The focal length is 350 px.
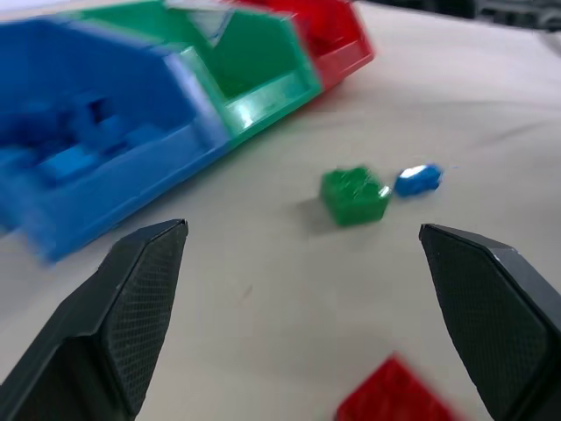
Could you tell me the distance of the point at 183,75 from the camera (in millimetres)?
209

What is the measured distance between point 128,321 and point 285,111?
230 mm

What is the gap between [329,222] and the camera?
216 mm

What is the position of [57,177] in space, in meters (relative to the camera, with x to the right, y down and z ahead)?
(-0.126, -0.019, 0.195)

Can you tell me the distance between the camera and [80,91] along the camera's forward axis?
254 millimetres

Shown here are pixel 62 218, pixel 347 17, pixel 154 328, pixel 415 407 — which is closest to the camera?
pixel 154 328

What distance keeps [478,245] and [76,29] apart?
0.277 metres

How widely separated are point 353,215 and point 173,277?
0.141 m

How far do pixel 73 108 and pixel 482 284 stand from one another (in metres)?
0.279

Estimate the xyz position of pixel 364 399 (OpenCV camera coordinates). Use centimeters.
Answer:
(2.9, 6.4, 11.7)

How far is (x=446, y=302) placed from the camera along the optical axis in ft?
0.292

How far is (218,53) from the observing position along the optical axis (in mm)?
333

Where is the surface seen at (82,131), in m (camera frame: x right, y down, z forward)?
(-0.143, -0.059, 0.249)

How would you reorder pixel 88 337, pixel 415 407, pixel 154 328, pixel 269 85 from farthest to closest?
pixel 269 85
pixel 415 407
pixel 154 328
pixel 88 337

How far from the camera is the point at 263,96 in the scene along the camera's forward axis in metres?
0.255

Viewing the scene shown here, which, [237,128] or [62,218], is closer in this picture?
[62,218]

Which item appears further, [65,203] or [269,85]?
[269,85]

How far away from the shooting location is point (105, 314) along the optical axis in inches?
2.31

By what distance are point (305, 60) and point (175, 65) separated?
12.5 centimetres

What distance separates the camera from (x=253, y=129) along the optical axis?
0.793ft

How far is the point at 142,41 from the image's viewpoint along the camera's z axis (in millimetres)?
215

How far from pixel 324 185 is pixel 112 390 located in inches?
7.00
